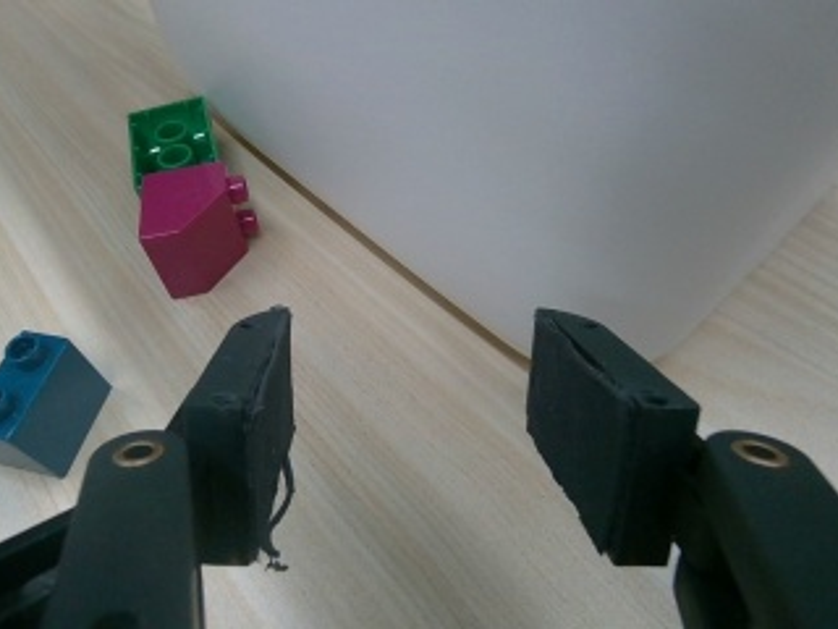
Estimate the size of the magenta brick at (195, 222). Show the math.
Real size ≈ 4.1 cm
Endpoints: (178, 168), (214, 283)
Apparent size = sqrt((214 - 178)^2 + (283 - 168)^2) = 121 px
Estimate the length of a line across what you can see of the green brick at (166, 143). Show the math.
Real size ≈ 3.2 cm
Endpoints: (131, 152), (210, 133)
Apparent size = sqrt((210 - 131)^2 + (152 - 133)^2) = 81 px
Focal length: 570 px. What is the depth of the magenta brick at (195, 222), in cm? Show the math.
Depth = focal length * real size / apparent size = 570 * 4.1 / 121 = 19.3 cm
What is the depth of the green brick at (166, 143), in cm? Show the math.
Depth = focal length * real size / apparent size = 570 * 3.2 / 81 = 22.5 cm
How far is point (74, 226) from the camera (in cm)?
22.8
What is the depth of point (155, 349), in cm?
19.1
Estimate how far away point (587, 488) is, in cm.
8.1
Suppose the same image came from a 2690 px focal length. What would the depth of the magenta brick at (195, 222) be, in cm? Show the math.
Depth = focal length * real size / apparent size = 2690 * 4.1 / 121 = 91.1 cm
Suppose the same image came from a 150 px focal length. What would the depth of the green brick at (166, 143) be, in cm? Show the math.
Depth = focal length * real size / apparent size = 150 * 3.2 / 81 = 5.9 cm
